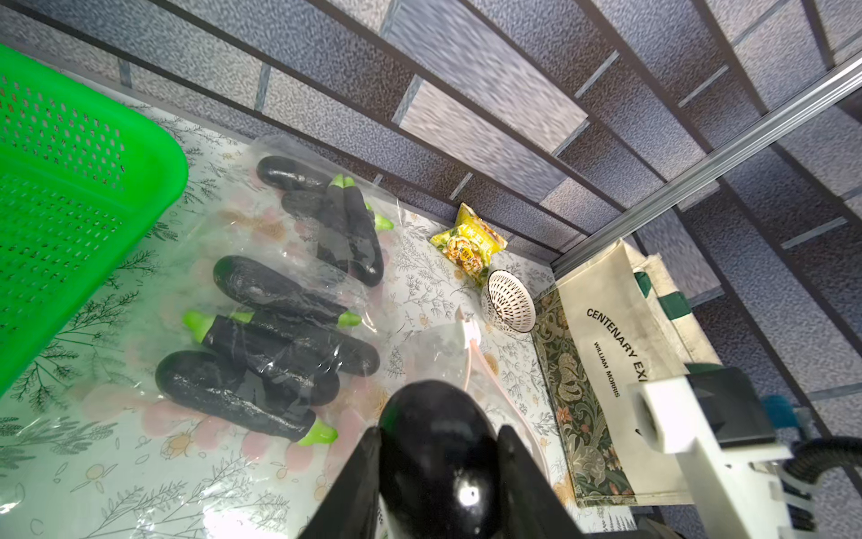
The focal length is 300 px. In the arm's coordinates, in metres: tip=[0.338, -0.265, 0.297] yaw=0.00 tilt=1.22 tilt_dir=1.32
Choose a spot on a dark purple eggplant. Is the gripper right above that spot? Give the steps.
Dark purple eggplant: pixel (436, 444)
Going straight down, the gripper lands at: (435, 438)
Gap right in the image ≈ -0.007 m
Gap up in the image ≈ -0.004 m
Image right, in the arm's axes = (cos(yaw), sin(yaw)) = (cos(0.00), sin(0.00)) = (1.000, 0.000)
Image up, in the arm's axes = (-sin(yaw), cos(yaw)) = (0.000, 1.000)
Move = gap right × image right + gap up × image up = -0.007 × (1.000, 0.000) + (-0.004) × (0.000, 1.000) = (-0.007, -0.004) m
Target = tip + move = (0.338, -0.265) + (-0.007, -0.004) = (0.331, -0.269) m
Distance to move = √((-0.007)² + (-0.004)²) = 0.008 m
Lined up (within 0.02 m)? 0.008 < 0.02, so yes
